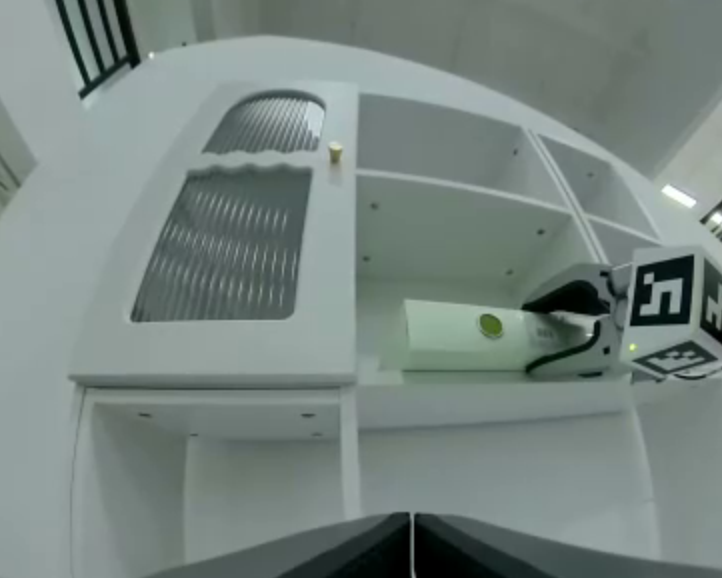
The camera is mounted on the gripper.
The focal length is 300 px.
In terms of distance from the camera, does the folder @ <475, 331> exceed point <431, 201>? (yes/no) no
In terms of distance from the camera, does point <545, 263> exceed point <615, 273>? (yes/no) yes
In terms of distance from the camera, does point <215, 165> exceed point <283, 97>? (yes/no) no
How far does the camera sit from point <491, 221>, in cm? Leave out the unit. 51.1
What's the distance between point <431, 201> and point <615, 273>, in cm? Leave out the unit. 32.1
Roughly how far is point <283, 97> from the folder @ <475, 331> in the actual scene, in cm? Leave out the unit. 58.2
